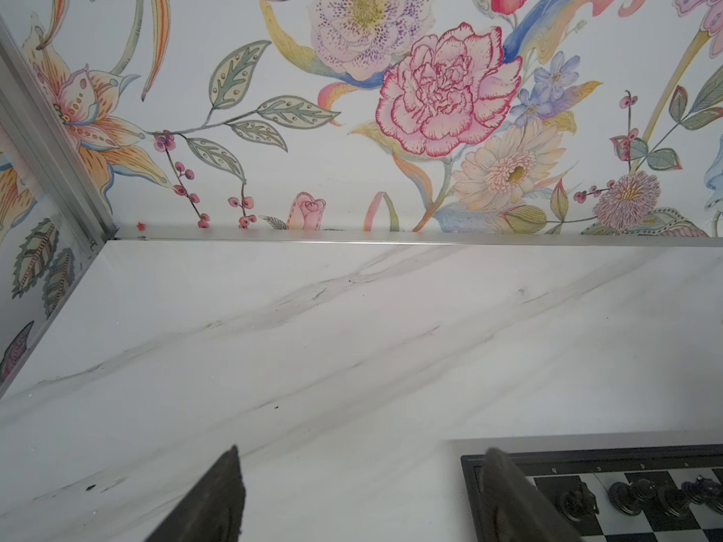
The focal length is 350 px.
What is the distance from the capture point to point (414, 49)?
0.360m

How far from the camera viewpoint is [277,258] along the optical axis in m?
0.427

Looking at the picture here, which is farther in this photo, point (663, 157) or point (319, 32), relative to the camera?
point (663, 157)

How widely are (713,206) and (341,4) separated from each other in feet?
1.921

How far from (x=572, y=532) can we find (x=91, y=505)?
1.050 feet

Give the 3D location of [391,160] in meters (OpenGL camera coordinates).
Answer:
(0.037, 0.130, -0.437)

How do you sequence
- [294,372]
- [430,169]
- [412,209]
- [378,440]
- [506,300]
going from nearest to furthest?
[378,440] < [294,372] < [506,300] < [430,169] < [412,209]

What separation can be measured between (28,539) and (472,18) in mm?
540

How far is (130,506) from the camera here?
0.251m

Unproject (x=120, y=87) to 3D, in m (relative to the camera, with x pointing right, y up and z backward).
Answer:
(-0.255, 0.182, -0.368)

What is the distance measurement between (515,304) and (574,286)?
0.086 metres

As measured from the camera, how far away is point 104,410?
296 mm

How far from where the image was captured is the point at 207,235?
47.7 cm

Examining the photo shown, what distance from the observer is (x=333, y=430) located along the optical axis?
293 mm

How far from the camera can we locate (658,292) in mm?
417

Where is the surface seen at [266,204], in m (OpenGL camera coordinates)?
(-0.128, 0.084, -0.470)

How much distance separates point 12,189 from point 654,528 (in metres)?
0.637

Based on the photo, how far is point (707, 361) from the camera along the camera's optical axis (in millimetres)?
354

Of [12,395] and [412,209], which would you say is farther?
[412,209]

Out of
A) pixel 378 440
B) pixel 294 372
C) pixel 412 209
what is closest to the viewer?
pixel 378 440

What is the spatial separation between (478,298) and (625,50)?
0.293 metres

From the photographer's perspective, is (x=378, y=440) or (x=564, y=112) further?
(x=564, y=112)

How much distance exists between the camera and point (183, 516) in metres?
0.070
